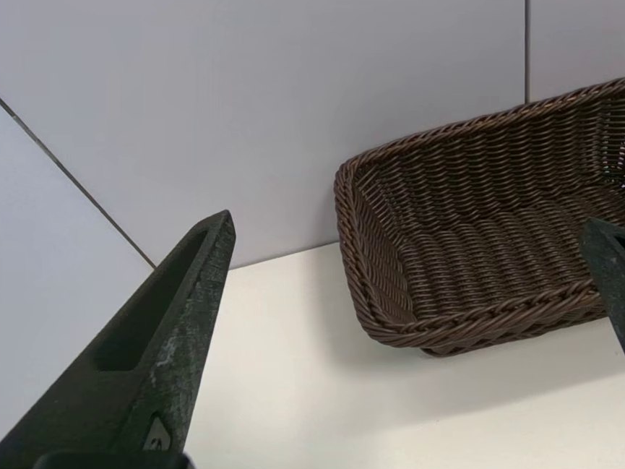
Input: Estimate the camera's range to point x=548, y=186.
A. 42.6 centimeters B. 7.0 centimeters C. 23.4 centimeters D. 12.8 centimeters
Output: A. 42.6 centimeters
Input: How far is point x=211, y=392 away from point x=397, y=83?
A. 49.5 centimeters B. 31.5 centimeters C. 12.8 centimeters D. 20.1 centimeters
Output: B. 31.5 centimeters
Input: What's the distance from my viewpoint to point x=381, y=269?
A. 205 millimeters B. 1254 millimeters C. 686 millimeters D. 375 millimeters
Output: D. 375 millimeters
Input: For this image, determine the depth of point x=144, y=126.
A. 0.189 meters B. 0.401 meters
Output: B. 0.401 meters
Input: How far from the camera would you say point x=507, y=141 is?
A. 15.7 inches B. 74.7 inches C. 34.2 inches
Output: A. 15.7 inches
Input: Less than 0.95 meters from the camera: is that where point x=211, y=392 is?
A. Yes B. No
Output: A. Yes
